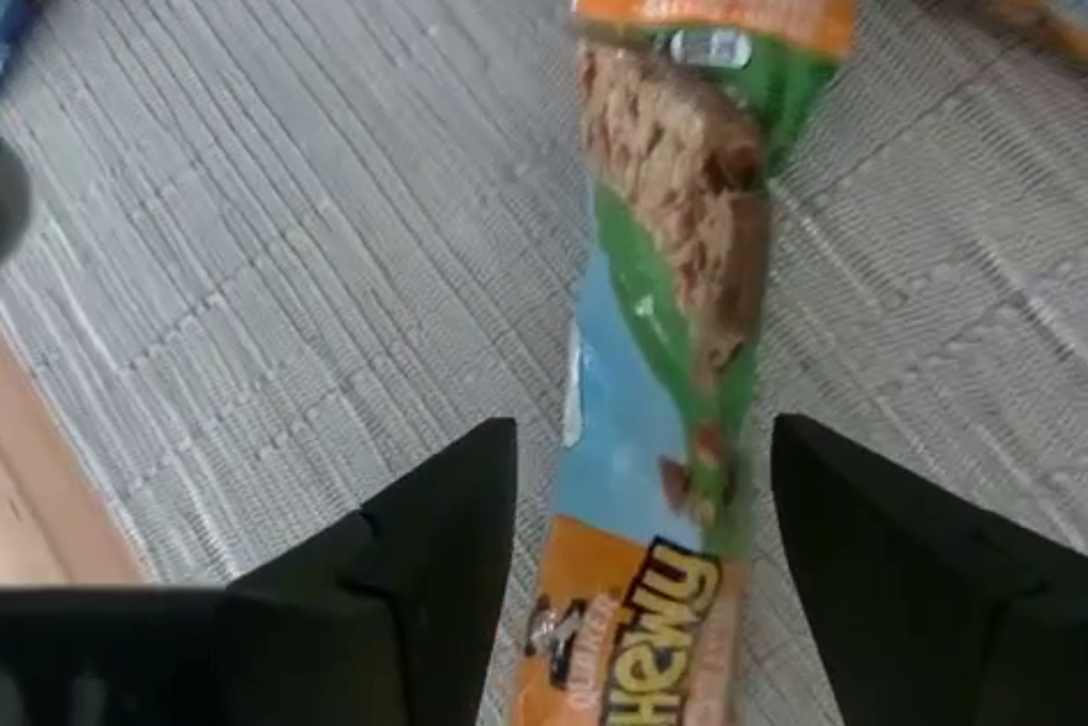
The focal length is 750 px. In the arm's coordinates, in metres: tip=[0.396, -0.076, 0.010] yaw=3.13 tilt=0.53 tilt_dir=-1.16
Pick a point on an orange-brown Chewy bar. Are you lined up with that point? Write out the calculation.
Orange-brown Chewy bar: at (667, 339)
Going straight down, the gripper lands at: (651, 452)
Error right in the picture ≈ 0.004 m
Error up in the picture ≈ 0.016 m
Picture right, in the arm's axes = (cos(yaw), sin(yaw)) = (cos(3.13), sin(3.13)) = (-1.000, 0.012)
Picture up, in the arm's axes = (-sin(yaw), cos(yaw)) = (-0.012, -1.000)
Move = error right · picture right + error up · picture up = 0.004 · (-1.000, 0.012) + 0.016 · (-0.012, -1.000) = (-0.004, -0.016) m
Target = tip + move = (0.396, -0.076) + (-0.004, -0.016) = (0.392, -0.092) m
Distance to move = √((-0.004)² + (-0.016)²) = 0.016 m
Lined up (within 0.02 m)? 0.016 < 0.02, so yes
